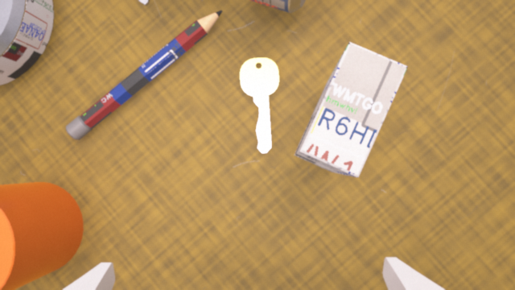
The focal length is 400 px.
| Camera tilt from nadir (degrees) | 4 |
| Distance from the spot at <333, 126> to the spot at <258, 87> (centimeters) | 9 |
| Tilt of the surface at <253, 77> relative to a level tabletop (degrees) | 0 |
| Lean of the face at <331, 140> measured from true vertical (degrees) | 90 |
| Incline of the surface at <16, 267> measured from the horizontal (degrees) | 89 |
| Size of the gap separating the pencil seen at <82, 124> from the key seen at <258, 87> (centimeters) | 3 |
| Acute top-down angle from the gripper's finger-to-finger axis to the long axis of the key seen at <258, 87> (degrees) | 87 |
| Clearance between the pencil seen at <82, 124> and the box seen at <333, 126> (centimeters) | 7 |
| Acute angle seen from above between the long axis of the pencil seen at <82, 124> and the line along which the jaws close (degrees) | 38 |
